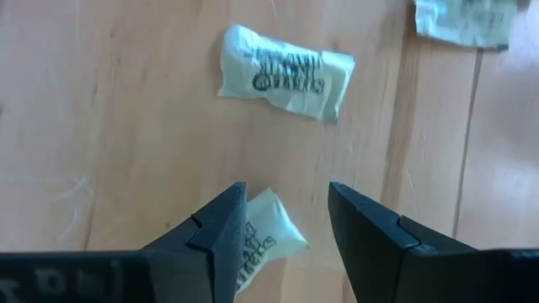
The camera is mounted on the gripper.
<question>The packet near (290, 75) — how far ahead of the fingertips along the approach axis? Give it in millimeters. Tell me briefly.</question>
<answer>The remaining forward travel before the fingers are even with the packet near (290, 75) is 33mm.</answer>
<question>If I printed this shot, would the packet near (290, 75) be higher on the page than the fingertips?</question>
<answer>Yes.</answer>
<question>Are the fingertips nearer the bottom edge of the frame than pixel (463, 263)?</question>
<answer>No.</answer>
